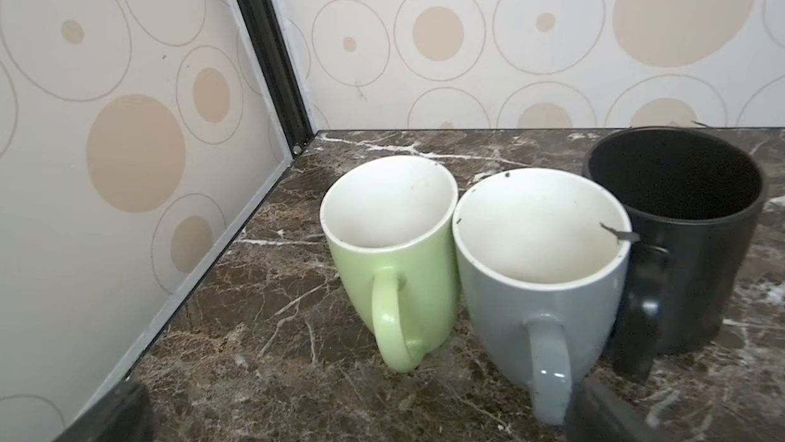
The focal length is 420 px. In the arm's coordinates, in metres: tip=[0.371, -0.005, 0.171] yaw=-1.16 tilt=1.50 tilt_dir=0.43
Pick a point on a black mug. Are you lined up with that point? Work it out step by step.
Black mug: pixel (688, 245)
Spot straight below the gripper: below the image
Error right in the image ~ 0.145 m
Error up in the image ~ 0.096 m
Image right, in the arm's axes = (cos(yaw), sin(yaw)) = (cos(-1.16), sin(-1.16)) = (0.399, -0.917)
Image up, in the arm's axes = (-sin(yaw), cos(yaw)) = (0.917, 0.399)
Move = error right * image right + error up * image up = 0.145 * (0.399, -0.917) + 0.096 * (0.917, 0.399) = (0.146, -0.095) m
Goal = tip + move = (0.371, -0.005) + (0.146, -0.095) = (0.517, -0.100) m
Length of the move = sqrt(0.146**2 + (-0.095)**2) = 0.174 m
Lined up (within 0.02 m)? 0.174 >= 0.02, so no
